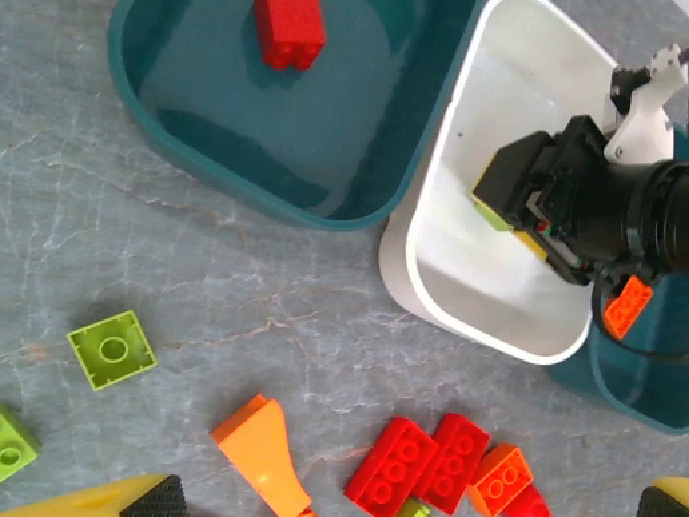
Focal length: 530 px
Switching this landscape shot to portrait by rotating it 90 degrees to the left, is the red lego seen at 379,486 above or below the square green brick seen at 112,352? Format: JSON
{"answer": "above"}

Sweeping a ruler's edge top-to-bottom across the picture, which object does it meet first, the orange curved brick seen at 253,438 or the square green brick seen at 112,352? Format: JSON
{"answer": "the square green brick"}

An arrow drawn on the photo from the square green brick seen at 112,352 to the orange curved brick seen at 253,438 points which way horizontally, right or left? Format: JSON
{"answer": "right"}

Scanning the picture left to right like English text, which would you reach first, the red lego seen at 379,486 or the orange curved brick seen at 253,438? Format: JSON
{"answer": "the orange curved brick"}

